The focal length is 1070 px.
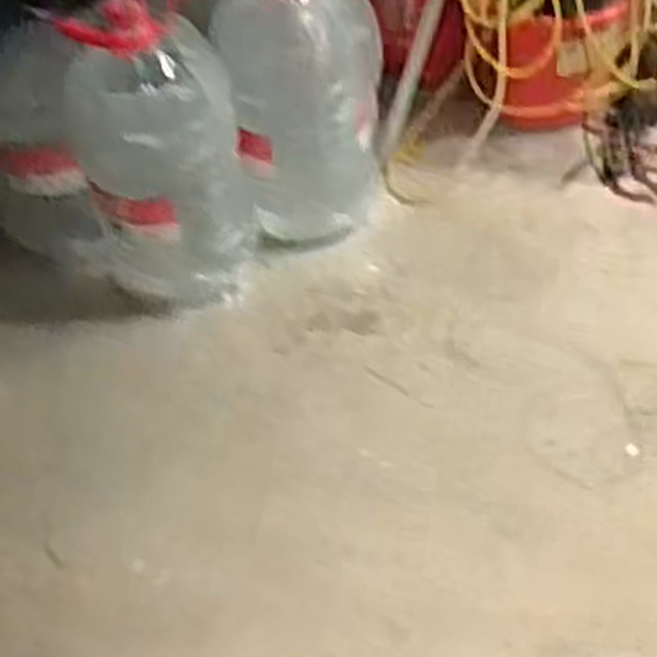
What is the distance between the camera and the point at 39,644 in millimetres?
1359

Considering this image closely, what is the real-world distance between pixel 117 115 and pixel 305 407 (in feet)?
1.655

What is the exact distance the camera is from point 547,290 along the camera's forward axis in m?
1.762

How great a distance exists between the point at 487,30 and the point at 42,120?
0.760 m

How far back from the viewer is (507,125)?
74.84 inches

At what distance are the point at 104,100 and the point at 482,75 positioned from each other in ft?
2.258

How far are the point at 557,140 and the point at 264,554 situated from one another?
36.69 inches

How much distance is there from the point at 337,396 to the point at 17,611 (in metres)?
0.550

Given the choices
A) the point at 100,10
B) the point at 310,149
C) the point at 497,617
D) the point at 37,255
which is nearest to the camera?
the point at 497,617

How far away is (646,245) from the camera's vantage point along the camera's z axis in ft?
6.026

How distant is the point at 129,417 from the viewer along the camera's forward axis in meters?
1.578

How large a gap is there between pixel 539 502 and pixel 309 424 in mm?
354

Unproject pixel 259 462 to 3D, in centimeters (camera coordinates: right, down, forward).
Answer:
(-9.9, 19.3, 152.6)

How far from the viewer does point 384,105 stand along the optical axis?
195.1cm

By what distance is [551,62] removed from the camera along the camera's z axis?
1.854 meters

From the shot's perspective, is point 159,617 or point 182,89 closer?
point 159,617

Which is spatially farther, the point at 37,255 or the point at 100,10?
the point at 37,255

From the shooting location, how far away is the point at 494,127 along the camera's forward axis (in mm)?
1897

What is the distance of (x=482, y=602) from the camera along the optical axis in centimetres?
138.0

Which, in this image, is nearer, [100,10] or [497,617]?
[497,617]

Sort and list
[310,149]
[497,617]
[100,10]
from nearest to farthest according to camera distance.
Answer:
[497,617] → [100,10] → [310,149]

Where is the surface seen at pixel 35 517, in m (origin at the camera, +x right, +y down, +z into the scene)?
(-0.397, 0.257, 1.443)

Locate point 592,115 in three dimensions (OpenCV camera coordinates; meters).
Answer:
(0.463, -0.371, 1.887)
